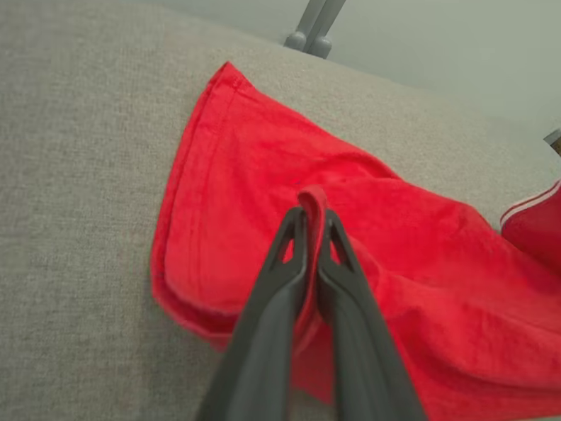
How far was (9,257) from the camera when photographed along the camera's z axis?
0.15 meters

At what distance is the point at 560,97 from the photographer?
81.5 cm

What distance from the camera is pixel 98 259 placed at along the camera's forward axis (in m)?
0.17

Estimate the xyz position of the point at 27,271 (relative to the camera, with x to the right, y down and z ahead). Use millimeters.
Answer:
(-110, 27, 153)

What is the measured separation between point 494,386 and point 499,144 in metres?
0.34

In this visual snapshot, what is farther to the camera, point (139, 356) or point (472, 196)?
point (472, 196)

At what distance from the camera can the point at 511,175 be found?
0.39 meters

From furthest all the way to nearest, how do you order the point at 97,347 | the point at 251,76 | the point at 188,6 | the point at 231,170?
the point at 188,6
the point at 251,76
the point at 231,170
the point at 97,347

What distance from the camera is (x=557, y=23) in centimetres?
62.9

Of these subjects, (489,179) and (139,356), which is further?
(489,179)

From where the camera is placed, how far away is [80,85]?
0.21 meters

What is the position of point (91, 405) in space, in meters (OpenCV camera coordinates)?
(-0.075, 0.078, 0.140)

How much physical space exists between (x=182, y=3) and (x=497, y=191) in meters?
0.53

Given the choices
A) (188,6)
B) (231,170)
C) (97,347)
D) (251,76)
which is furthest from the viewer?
(188,6)

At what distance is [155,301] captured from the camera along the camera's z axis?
166mm

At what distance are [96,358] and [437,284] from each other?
0.661ft

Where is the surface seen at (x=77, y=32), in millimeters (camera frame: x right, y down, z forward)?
(-138, -121, 235)

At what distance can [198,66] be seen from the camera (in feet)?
0.88

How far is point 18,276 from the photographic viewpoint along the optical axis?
15.1cm

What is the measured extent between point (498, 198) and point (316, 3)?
1.424 ft

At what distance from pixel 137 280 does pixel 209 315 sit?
1.53 inches

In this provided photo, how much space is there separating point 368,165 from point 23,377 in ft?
0.77

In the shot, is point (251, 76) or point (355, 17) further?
point (355, 17)
